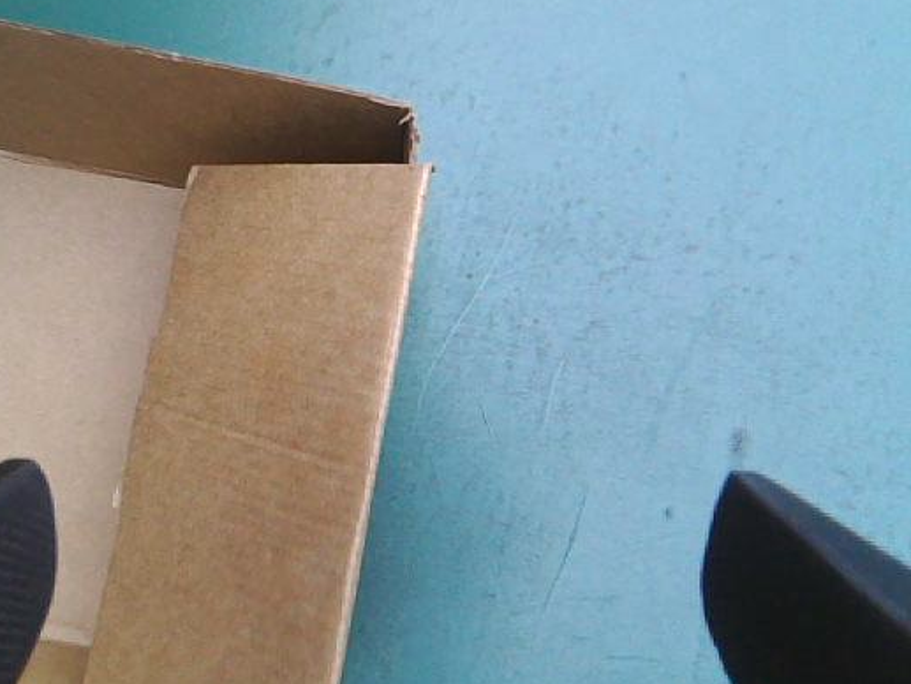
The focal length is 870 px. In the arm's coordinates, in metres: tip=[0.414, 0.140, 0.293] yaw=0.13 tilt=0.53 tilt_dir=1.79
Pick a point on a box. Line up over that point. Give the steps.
Box: pixel (272, 374)
Going straight down, the gripper lands at: (401, 475)
Gap right in the image: about -0.034 m
Gap up in the image: about 0.030 m
Image right, in the arm's axes = (cos(yaw), sin(yaw)) = (cos(0.13), sin(0.13)) = (0.992, 0.130)
Image up, in the arm's axes = (-sin(yaw), cos(yaw)) = (-0.130, 0.992)
Move = gap right * image right + gap up * image up = -0.034 * (0.992, 0.130) + 0.030 * (-0.130, 0.992) = (-0.038, 0.025) m
Target = tip + move = (0.414, 0.140) + (-0.038, 0.025) = (0.376, 0.165) m
Length of the move = sqrt((-0.038)^2 + 0.025^2) = 0.045 m
Lined up before moving (within 0.02 m)? 0.045 >= 0.02, so no
